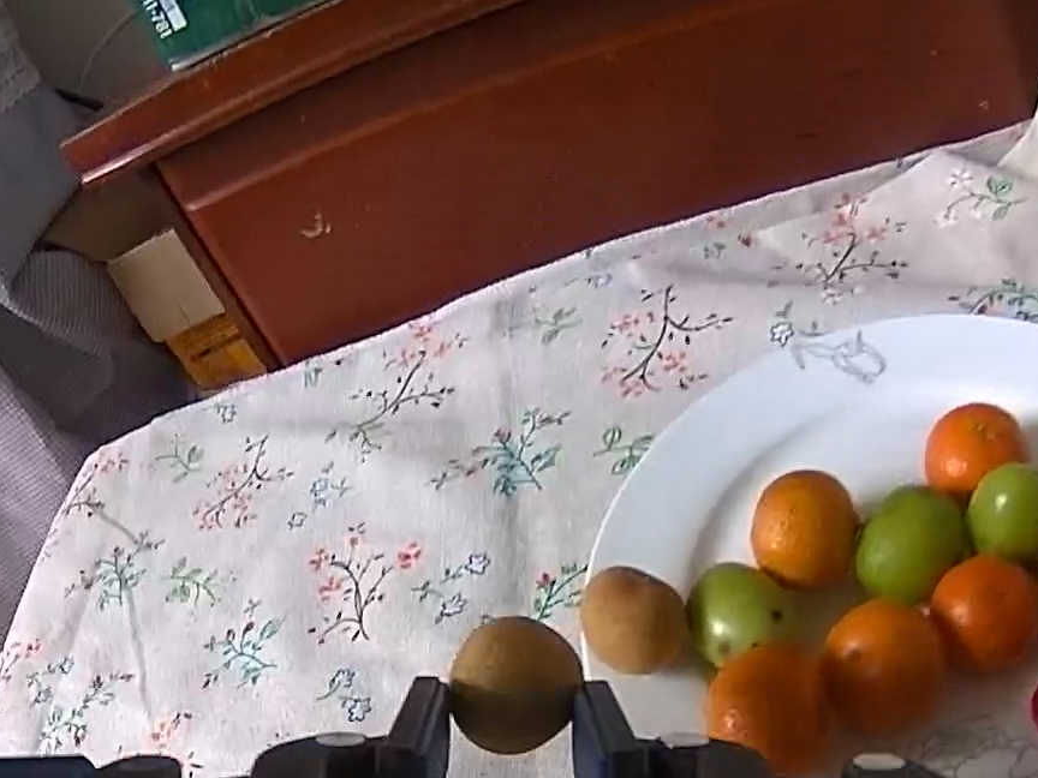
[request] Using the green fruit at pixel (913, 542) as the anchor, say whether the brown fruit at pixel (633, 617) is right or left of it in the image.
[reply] left
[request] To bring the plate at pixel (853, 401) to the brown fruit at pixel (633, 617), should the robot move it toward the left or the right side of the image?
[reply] left
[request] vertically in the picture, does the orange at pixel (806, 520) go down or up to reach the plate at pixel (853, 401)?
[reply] up
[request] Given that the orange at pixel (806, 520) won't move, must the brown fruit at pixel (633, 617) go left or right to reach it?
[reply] right
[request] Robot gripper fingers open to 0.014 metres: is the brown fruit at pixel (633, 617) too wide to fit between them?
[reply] yes
